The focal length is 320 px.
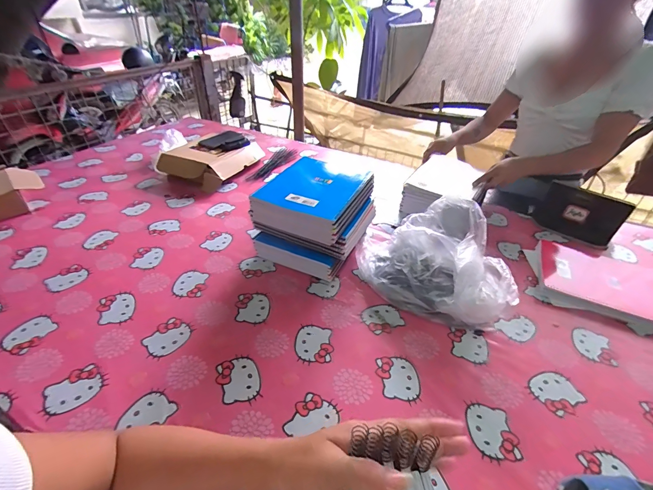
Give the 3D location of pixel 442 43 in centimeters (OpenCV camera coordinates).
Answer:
(58.0, -101.0, 158.9)

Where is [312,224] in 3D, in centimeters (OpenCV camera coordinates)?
(-2.8, -4.3, 65.9)

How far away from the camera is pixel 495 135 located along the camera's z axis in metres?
1.497

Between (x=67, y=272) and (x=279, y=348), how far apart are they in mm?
544

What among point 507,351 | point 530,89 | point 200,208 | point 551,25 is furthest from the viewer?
point 551,25

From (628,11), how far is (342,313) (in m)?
1.125

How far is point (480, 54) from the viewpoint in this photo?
5.143 feet

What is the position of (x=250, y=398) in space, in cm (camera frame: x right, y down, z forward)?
(-12.5, 25.3, 52.4)

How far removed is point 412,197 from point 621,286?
0.546 m

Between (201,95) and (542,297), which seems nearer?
(542,297)

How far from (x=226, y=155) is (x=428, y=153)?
712mm

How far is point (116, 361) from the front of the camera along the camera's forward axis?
56.3 centimetres

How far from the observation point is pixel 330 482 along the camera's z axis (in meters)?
0.221

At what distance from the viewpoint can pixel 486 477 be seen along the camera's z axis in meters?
0.452

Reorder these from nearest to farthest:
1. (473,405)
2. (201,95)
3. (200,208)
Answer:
(473,405), (200,208), (201,95)

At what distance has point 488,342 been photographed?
2.064ft

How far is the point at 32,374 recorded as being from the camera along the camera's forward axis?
54.1 centimetres

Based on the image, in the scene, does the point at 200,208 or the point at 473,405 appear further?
the point at 200,208

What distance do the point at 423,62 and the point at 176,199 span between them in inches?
56.72

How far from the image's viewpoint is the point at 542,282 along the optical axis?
765 millimetres

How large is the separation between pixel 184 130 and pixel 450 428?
5.311ft

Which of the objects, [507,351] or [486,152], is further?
[486,152]

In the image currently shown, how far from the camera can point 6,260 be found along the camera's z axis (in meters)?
0.755
